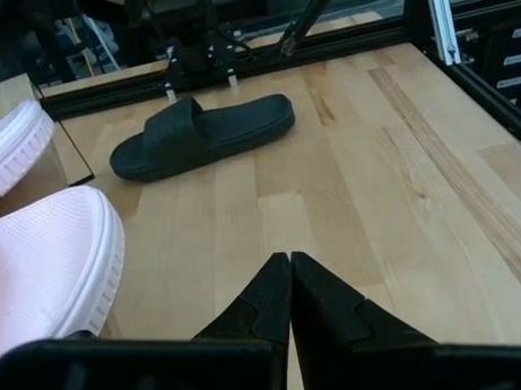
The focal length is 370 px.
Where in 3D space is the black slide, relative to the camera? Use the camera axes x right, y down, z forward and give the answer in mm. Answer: (-78, -81, 426)
